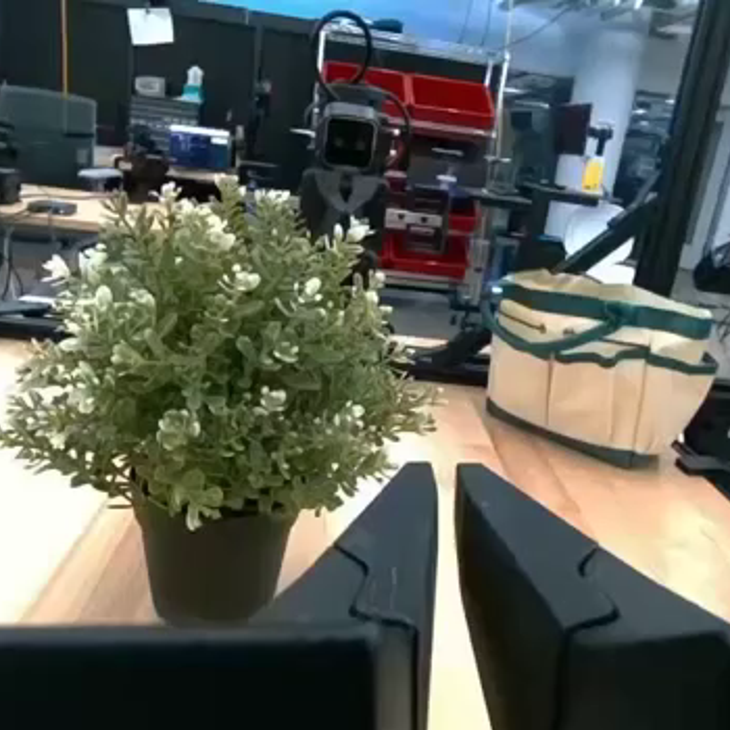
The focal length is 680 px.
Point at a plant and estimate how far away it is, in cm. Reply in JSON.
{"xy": [217, 399], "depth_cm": 25.2}
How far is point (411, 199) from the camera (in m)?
0.598
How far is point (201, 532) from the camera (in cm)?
30.0
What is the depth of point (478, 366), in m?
0.790
